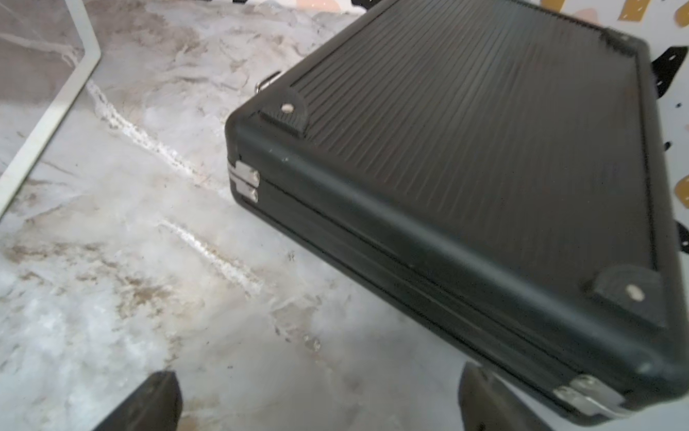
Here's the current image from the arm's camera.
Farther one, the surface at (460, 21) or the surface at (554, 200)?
In terms of distance to the camera, between the surface at (460, 21) and the surface at (554, 200) the larger belongs to the surface at (460, 21).
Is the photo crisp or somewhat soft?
The photo is somewhat soft, with blurry detail in places.
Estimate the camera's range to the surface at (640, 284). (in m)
The surface at (640, 284) appears at a camera distance of 0.136 m.
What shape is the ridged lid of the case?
The lid is rectangular with rounded corners.
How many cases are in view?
One case
